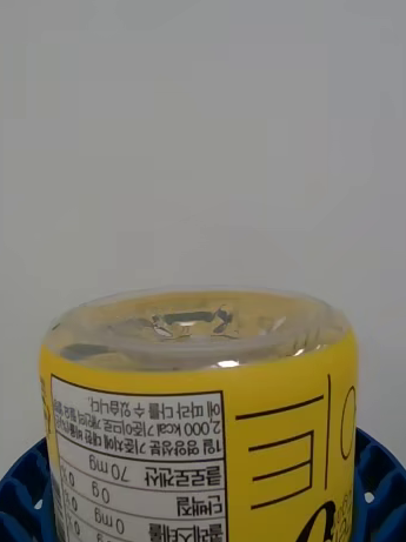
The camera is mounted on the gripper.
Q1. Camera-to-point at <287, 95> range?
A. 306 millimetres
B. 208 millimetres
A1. A

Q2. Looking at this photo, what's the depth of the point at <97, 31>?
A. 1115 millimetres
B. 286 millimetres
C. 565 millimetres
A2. B

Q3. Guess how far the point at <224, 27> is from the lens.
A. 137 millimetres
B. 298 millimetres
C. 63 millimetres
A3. B

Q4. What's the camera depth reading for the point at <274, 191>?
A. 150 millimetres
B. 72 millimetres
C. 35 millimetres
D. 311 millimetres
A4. D

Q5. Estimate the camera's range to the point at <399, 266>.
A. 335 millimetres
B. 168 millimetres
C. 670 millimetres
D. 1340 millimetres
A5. A

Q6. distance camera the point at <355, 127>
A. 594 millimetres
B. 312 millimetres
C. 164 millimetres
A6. B

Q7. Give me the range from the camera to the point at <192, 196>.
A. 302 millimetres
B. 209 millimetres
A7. A

